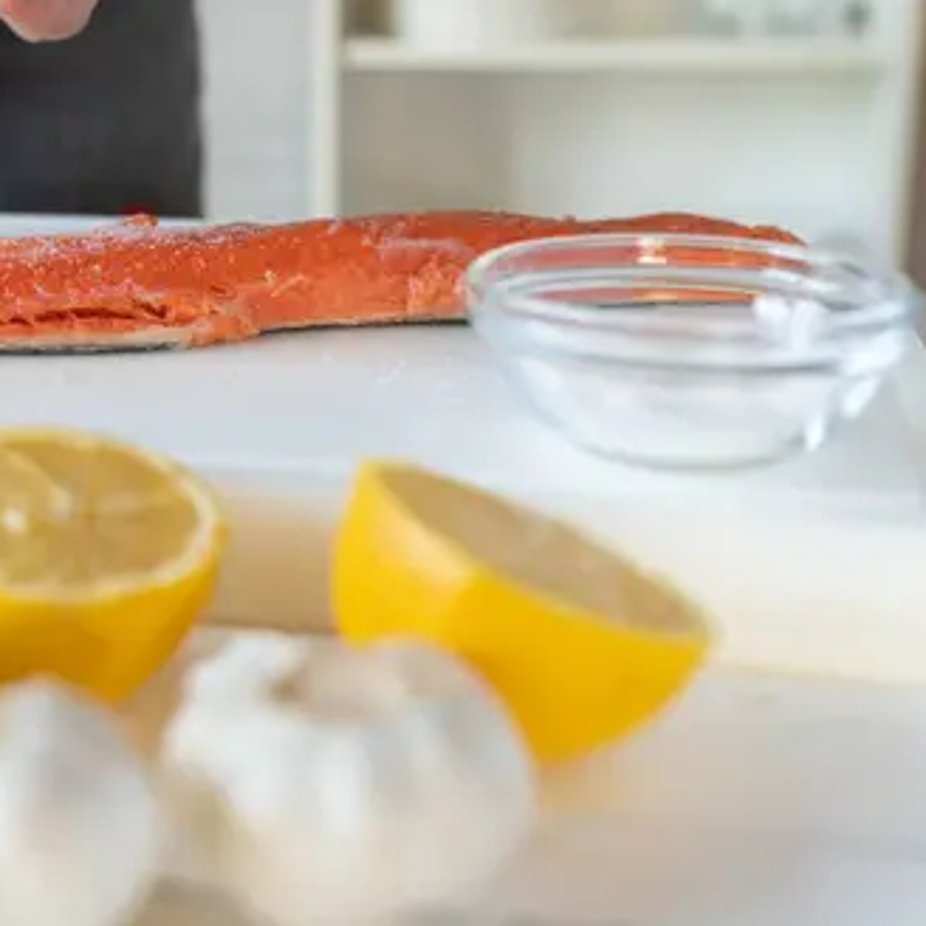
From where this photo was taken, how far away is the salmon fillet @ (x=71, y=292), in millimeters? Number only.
869
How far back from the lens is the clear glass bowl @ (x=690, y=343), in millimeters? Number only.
696
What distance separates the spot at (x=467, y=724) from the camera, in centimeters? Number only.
55.8
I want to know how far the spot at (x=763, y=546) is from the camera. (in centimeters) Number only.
70.2
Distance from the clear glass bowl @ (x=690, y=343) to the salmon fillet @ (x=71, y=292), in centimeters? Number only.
23.5
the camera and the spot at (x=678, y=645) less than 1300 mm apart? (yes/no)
yes
